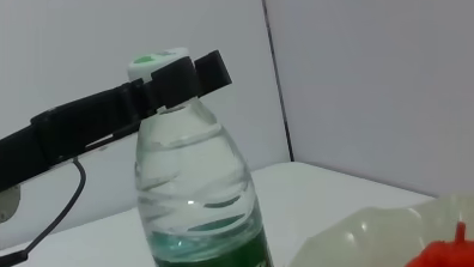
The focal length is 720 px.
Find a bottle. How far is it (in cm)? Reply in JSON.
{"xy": [196, 195], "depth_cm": 34.8}
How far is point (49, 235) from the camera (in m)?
0.864
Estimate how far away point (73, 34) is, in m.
0.842
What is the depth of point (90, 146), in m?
0.354
